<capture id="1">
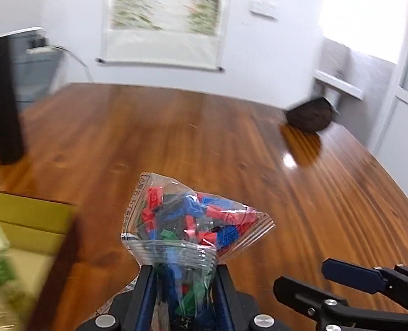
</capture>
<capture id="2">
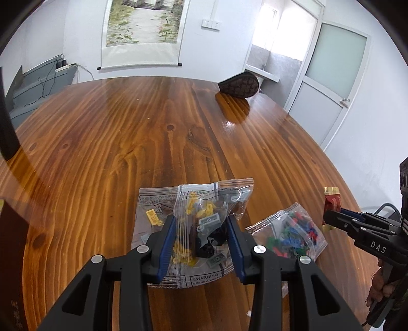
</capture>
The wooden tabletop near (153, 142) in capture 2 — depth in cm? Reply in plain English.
About 23.6 centimeters.
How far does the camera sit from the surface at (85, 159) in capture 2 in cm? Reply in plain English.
18.7 centimeters.
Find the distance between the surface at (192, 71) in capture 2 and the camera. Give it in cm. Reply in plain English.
123.7 centimeters from the camera.
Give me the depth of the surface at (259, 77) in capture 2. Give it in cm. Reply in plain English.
It's 195.7 centimeters away.
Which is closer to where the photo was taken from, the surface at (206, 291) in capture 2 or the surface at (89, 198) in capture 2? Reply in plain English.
The surface at (206, 291) in capture 2 is closer.
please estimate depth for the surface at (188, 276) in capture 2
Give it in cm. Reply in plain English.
Looks like 10.1 centimeters.
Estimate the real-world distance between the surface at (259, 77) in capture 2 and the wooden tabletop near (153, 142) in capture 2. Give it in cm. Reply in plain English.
It's about 250.9 centimeters.
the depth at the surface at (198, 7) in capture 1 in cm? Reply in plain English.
It's roughly 136.8 centimeters from the lens.
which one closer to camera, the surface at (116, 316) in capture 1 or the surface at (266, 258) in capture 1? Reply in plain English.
Looks like the surface at (116, 316) in capture 1.
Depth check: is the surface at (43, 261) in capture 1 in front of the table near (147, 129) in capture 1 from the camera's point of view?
Yes.
